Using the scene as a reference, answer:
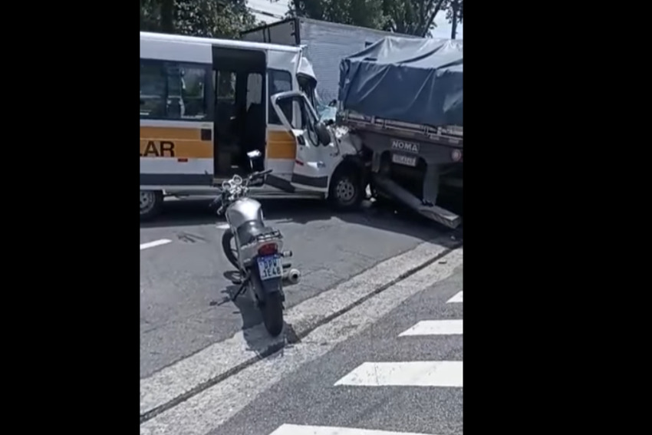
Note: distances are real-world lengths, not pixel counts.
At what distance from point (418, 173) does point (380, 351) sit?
538 cm

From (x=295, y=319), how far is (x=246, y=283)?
21.8 inches

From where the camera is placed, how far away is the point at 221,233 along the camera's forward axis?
9367mm

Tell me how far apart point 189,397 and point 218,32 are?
1611cm

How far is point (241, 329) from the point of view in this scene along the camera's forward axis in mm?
5891

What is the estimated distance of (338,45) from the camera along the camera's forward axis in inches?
625

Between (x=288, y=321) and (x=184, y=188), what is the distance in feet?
14.4

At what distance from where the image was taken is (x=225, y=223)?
997cm

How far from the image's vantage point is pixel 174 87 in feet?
31.8

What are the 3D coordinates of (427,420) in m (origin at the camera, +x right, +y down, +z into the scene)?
(0.61, 1.21, 4.13)

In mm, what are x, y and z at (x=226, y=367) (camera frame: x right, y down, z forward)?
(-739, 1119, 5129)

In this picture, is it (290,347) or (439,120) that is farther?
(439,120)

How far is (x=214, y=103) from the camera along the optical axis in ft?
33.3

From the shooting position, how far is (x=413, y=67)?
10.4 meters

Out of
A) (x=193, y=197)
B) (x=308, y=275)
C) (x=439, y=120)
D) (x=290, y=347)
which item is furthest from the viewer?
(x=193, y=197)

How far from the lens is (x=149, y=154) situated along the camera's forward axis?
9641 millimetres

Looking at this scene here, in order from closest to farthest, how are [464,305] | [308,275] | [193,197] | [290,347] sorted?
1. [464,305]
2. [290,347]
3. [308,275]
4. [193,197]

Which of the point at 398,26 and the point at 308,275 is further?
the point at 398,26

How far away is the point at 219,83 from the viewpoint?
37.1 feet

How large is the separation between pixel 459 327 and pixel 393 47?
675 cm

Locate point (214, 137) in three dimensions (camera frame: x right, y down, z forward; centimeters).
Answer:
(-170, -122, 1053)

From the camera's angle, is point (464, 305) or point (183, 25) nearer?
point (464, 305)

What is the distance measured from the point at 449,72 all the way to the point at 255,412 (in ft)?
22.3
